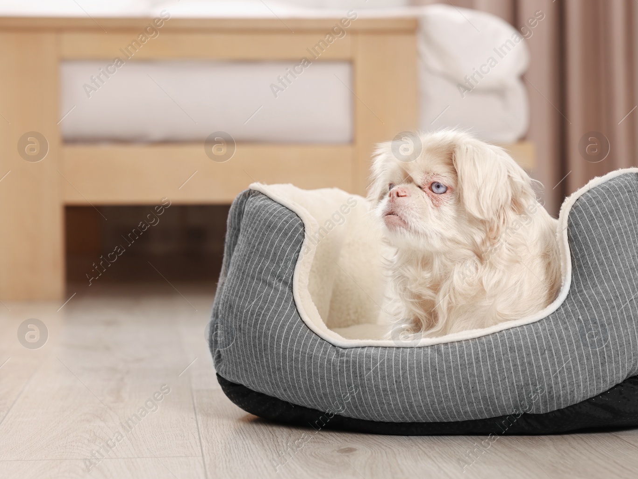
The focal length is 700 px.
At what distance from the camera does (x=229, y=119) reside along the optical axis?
211 cm

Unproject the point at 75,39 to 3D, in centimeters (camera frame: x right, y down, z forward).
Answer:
(-73, -60, 210)

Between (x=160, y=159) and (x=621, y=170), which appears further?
(x=160, y=159)

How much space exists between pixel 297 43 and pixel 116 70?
0.55 m

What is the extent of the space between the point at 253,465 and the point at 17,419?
1.34 feet

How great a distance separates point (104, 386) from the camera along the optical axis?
3.94ft

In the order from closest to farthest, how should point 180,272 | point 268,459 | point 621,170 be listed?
point 268,459 → point 621,170 → point 180,272

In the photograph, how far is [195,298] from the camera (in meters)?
2.22

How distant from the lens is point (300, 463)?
83 cm

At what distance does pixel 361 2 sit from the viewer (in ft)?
11.1

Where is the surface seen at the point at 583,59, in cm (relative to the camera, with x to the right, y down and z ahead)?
(117, -80, 311)

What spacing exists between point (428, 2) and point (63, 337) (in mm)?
2347

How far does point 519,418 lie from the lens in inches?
36.0

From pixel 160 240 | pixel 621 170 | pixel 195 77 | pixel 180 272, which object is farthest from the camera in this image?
pixel 160 240

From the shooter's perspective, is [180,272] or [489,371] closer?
[489,371]

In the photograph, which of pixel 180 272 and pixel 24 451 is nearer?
pixel 24 451

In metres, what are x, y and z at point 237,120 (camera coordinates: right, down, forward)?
(-0.25, -0.36, 2.11)

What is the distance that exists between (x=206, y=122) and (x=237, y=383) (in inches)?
49.3

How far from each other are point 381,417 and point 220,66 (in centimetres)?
147

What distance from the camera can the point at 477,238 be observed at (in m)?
1.01

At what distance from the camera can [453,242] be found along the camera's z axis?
1014 mm

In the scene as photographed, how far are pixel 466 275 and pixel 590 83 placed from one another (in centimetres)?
248

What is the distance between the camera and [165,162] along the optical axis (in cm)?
211
